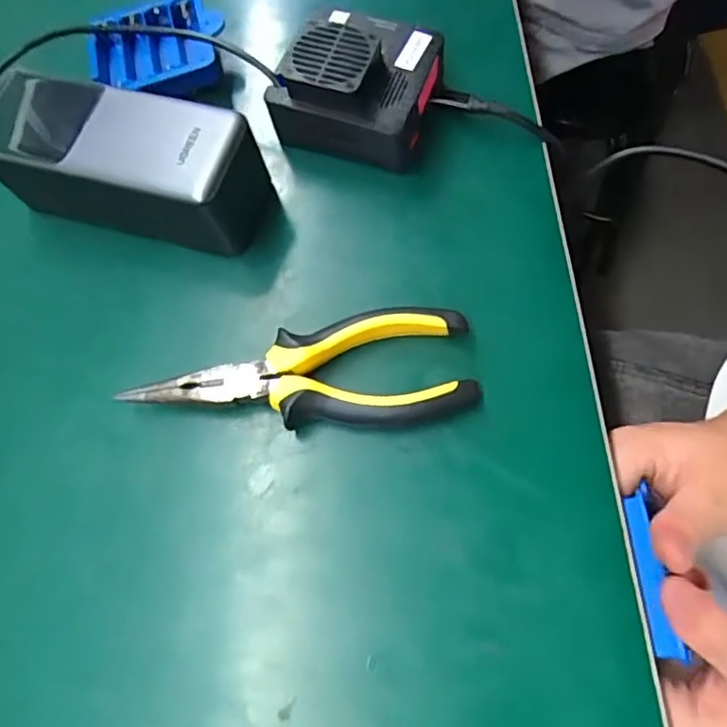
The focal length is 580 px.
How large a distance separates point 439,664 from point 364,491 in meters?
0.074

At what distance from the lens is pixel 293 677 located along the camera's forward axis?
0.767 ft

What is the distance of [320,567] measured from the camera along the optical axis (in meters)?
0.246

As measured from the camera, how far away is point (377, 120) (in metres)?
0.281

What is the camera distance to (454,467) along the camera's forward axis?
25.3 centimetres

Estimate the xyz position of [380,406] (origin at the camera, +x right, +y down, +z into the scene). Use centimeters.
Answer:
(0.8, 1.8, 24.8)

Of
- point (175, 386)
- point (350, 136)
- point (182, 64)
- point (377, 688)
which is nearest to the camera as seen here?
point (377, 688)

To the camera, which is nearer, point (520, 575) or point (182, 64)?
point (520, 575)

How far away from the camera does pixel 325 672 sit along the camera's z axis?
0.233 m

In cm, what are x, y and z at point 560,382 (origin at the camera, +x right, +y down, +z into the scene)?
(9.2, 0.9, 26.4)

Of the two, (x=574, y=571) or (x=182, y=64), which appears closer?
(x=574, y=571)

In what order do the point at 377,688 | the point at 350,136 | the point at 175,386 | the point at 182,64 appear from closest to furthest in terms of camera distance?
1. the point at 377,688
2. the point at 175,386
3. the point at 350,136
4. the point at 182,64

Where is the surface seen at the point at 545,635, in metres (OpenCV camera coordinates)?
(0.072, 0.107, 0.226)

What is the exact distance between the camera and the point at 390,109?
282 millimetres

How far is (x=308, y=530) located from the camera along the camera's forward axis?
0.252m

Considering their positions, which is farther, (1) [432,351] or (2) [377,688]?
(1) [432,351]

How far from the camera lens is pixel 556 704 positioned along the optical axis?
0.715 ft

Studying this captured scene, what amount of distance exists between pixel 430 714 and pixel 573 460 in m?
0.115

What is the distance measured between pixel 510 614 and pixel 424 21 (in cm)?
34.2

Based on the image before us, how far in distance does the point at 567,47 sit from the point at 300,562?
2.045 ft

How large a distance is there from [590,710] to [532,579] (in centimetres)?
4.9

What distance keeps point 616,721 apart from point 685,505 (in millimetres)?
98

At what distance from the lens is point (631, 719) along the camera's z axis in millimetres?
212
